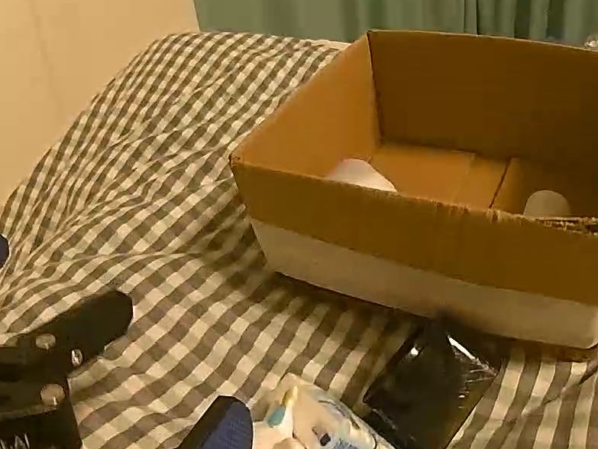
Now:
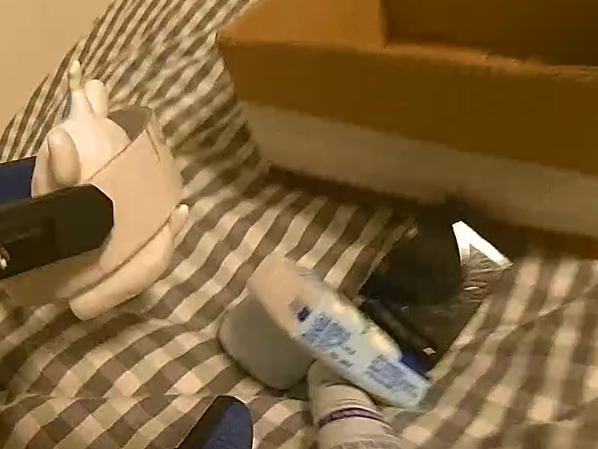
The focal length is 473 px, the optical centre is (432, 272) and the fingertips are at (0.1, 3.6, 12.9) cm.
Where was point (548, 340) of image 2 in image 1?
[529, 438]
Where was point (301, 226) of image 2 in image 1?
[307, 332]
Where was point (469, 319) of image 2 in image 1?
[461, 422]
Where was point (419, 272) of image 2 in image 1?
[416, 381]
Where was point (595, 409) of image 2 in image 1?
out of view
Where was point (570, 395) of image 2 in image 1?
out of view
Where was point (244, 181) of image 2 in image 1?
[252, 285]
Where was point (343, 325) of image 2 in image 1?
[357, 446]
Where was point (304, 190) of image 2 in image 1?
[308, 297]
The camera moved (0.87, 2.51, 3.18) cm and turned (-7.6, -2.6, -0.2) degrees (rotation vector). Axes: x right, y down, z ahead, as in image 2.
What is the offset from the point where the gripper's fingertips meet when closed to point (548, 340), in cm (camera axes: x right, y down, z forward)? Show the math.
Match in image 1: (529, 438)
Lens distortion: too large to triangulate
Depth ≈ 20.9 cm
Right of the camera ≈ 5.3 cm
Down from the camera ≈ 3.1 cm
Offset = (right, down, depth) - fingertips = (5.3, 3.1, 20.9) - (0.1, 3.6, 12.9) = (5.2, -0.5, 8.0) cm
If I closed now, would that point be between the fingertips? no
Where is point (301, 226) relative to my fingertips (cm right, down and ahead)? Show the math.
Match in image 1: (307, 332)
Lens distortion: too large to triangulate
Depth ≈ 26.3 cm
Right of the camera ≈ -7.5 cm
Down from the camera ≈ -2.6 cm
Offset = (right, down, depth) - fingertips = (-7.5, -2.6, 26.3) - (0.1, 3.6, 12.9) = (-7.6, -6.2, 13.4) cm
If I closed now, would that point be between the fingertips? no
